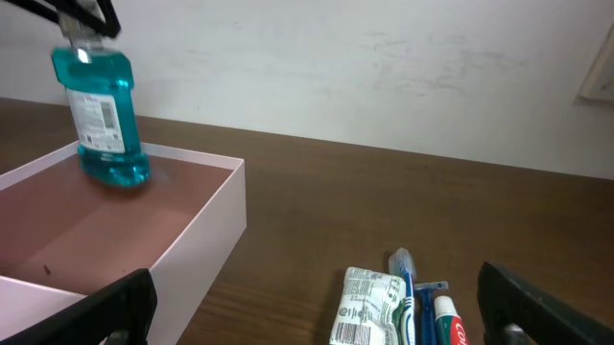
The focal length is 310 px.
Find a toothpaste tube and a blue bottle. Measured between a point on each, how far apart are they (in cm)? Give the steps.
Toothpaste tube: pixel (448, 322), depth ≈ 25.6 cm
Blue bottle: pixel (92, 67), depth ≈ 26.3 cm
Gap across the image ≈ 36.9 cm
Depth gap = 26.3 − 25.6 = 0.7 cm
Straight-line distance = √(gap across the image² + depth gap²) = √(36.9² + 0.7²) = 36.9 cm
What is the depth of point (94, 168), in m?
0.308
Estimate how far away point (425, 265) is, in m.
0.344
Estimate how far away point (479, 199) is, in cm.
47.6
